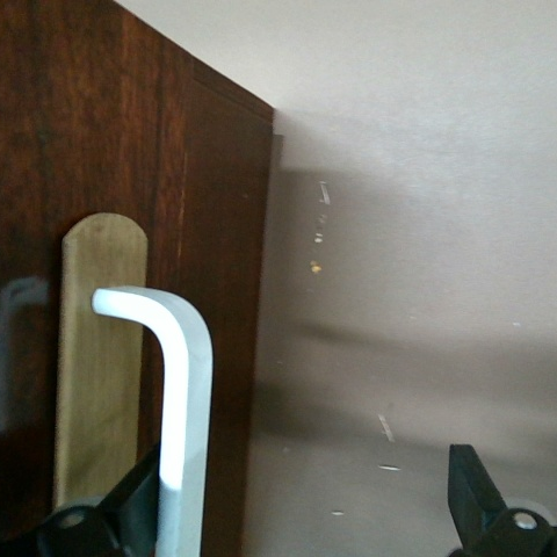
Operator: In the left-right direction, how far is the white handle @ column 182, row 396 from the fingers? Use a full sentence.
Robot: To be in line with the white handle @ column 182, row 396, the fingertips should slide 0.035 metres left.
